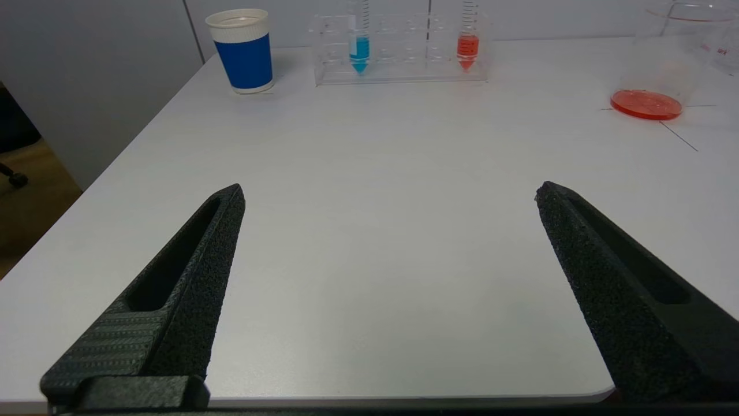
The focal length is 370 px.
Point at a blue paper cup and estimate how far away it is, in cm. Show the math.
Pixel: (239, 26)
Edge pixels: (219, 53), (269, 49)
Span in the image = sqrt((269 - 219)**2 + (53 - 49)**2) = 50 px
True span ~ 6.5 cm
Distance from the camera = focal length * true span / span in the image = 370 * 6.5 / 50 = 48.1 cm
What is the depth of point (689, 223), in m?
0.303
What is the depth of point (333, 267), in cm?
28.2
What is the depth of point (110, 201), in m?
0.354
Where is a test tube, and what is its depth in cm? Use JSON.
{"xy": [360, 54], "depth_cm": 51.8}
